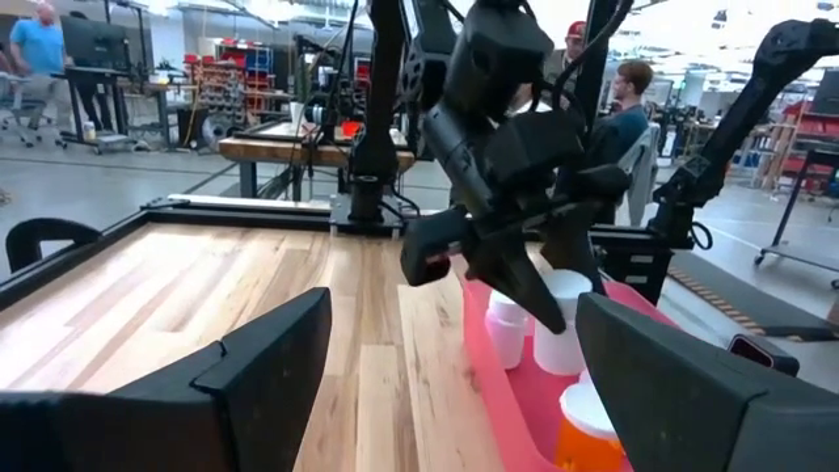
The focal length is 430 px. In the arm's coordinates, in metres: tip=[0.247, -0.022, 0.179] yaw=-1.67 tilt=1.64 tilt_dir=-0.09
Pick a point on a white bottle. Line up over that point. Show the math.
White bottle: at (505, 320)
Where the gripper would land: below the image
Offset right in the image ≈ 0.076 m
Offset up in the image ≈ 0.262 m
Image right, in the arm's axes = (cos(yaw), sin(yaw)) = (cos(-1.67), sin(-1.67)) = (-0.099, -0.995)
Image up, in the arm's axes = (-sin(yaw), cos(yaw)) = (0.995, -0.099)
Move = offset right × image right + offset up × image up = 0.076 × (-0.099, -0.995) + 0.262 × (0.995, -0.099) = (0.253, -0.102) m
Target = tip + move = (0.247, -0.022) + (0.253, -0.102) = (0.500, -0.124) m
Length of the move = √(0.253² + (-0.102)²) = 0.273 m
Lined up before moving (within 0.02 m)? 0.273 ≥ 0.02, so no
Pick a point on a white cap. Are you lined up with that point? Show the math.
White cap: at (584, 411)
Where the gripper would land: below the image
Offset right in the image ≈ 0.103 m
Offset up in the image ≈ 0.131 m
Image right, in the arm's axes = (cos(yaw), sin(yaw)) = (cos(-1.67), sin(-1.67)) = (-0.099, -0.995)
Image up, in the arm's axes = (-sin(yaw), cos(yaw)) = (0.995, -0.099)
Move = offset right × image right + offset up × image up = 0.103 × (-0.099, -0.995) + 0.131 × (0.995, -0.099) = (0.120, -0.115) m
Target = tip + move = (0.247, -0.022) + (0.120, -0.115) = (0.367, -0.137) m
Length of the move = √(0.120² + (-0.115)²) = 0.166 m
Lined up (within 0.02 m)? 0.166 ≥ 0.02, so no
